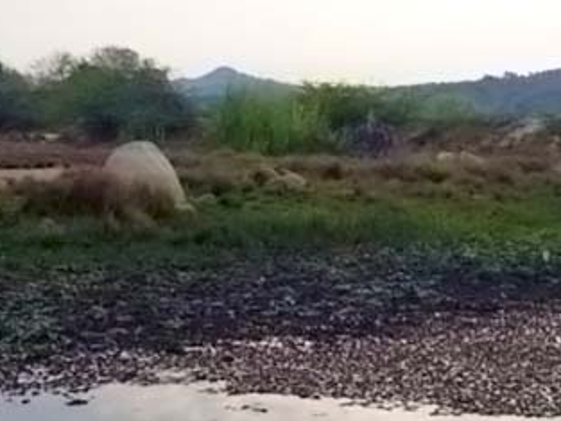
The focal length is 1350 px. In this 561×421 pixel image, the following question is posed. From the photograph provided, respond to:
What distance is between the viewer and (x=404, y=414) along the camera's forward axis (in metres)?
6.61

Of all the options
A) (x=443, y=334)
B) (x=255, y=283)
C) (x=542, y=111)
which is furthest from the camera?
(x=542, y=111)

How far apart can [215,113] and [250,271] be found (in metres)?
15.2

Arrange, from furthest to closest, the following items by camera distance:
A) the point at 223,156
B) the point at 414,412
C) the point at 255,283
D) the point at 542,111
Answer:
the point at 542,111
the point at 223,156
the point at 255,283
the point at 414,412

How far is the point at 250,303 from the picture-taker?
9.34 metres

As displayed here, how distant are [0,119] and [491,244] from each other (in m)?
21.1

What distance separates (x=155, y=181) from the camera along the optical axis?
12780 millimetres

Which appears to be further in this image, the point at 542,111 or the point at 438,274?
the point at 542,111

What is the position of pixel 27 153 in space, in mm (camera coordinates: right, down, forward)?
(-3953, -906, 20958)

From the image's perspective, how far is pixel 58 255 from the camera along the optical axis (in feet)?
35.4

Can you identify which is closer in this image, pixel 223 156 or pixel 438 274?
pixel 438 274

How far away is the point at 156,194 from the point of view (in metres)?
12.8

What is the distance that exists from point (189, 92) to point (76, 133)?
3.14 m

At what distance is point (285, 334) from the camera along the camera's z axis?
8.38m

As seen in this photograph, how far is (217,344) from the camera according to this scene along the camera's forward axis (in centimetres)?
802

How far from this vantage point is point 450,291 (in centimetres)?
1004

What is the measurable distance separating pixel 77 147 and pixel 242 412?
714 inches

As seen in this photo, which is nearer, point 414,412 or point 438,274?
point 414,412

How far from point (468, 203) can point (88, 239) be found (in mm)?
5211

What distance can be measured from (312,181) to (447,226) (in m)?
3.43

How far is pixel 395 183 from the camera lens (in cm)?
1650

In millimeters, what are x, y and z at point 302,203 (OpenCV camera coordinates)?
(225, -75, 14552)

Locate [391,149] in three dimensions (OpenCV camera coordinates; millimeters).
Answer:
(1921, -1056, 23912)
